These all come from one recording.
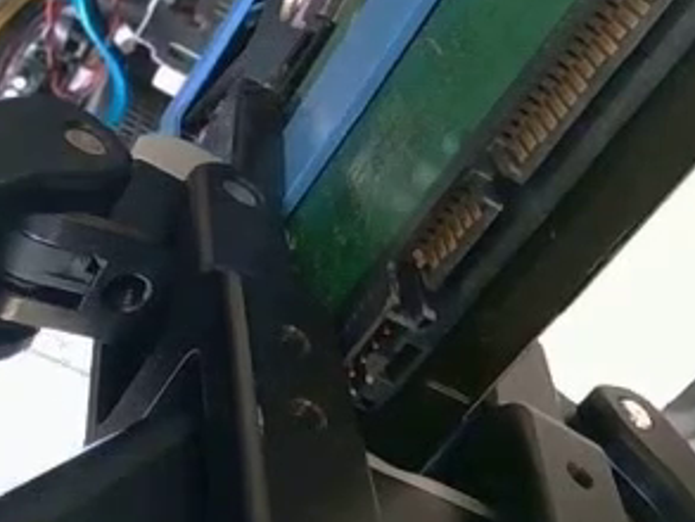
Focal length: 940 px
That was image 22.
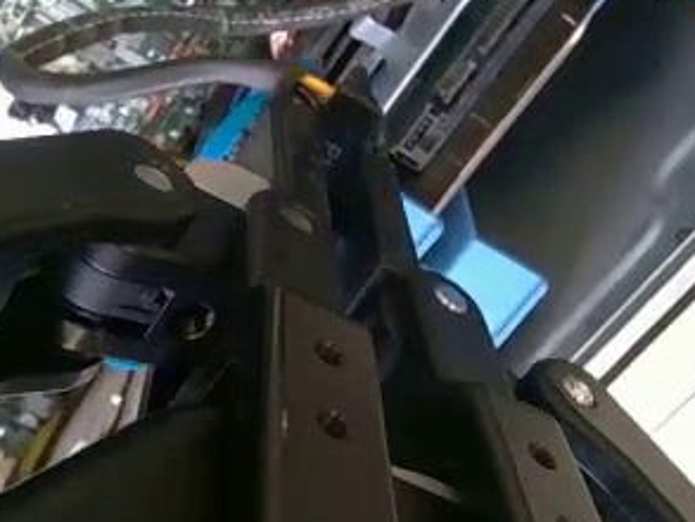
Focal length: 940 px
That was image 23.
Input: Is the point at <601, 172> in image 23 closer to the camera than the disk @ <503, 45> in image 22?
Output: No
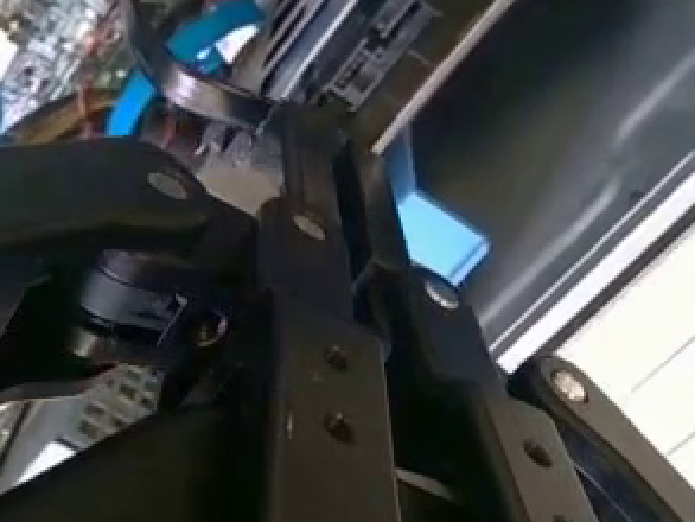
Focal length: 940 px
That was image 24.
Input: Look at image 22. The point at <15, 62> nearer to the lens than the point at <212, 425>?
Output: No
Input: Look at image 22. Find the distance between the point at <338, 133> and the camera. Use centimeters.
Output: About 12.7 cm
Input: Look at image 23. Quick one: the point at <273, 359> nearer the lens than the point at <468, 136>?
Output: Yes
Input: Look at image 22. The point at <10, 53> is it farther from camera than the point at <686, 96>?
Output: Yes
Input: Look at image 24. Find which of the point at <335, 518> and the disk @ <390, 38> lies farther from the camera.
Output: The disk @ <390, 38>
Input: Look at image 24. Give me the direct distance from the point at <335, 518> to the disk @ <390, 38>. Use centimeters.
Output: About 12.4 cm
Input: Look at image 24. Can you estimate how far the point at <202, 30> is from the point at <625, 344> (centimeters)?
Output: About 25.2 cm
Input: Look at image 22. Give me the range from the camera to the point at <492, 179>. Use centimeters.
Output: About 10.4 cm
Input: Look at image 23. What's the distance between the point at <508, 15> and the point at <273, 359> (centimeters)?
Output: About 12.6 cm
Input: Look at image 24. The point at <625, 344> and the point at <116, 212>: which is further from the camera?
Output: The point at <625, 344>
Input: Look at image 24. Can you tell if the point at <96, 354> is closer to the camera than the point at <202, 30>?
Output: Yes
